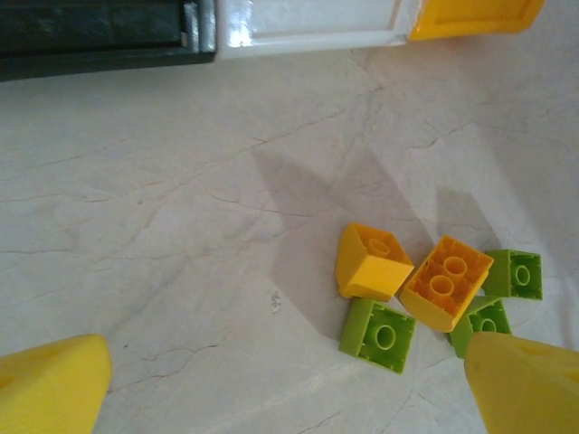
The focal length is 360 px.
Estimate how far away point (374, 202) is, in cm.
22.8
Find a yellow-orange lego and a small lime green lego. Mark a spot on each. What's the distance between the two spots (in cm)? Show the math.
Yellow-orange lego: pixel (373, 264), depth ≈ 18.9 cm
Small lime green lego: pixel (376, 336), depth ≈ 20.0 cm
Gap in the image plane ≈ 4.3 cm
Depth gap = 20.0 − 18.9 = 1.1 cm
Total distance = √(gap in the image plane² + depth gap²) = √(4.3² + 1.1²) = 4.4 cm
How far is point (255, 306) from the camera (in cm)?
19.1
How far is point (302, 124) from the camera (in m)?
0.217
